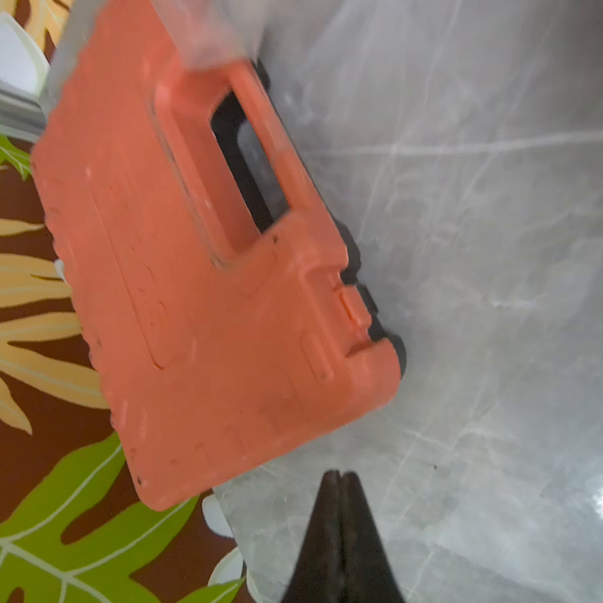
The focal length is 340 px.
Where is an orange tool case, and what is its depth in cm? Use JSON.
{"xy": [240, 360], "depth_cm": 16.3}
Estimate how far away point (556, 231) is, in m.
0.146
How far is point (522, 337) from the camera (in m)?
0.155
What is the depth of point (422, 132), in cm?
17.1
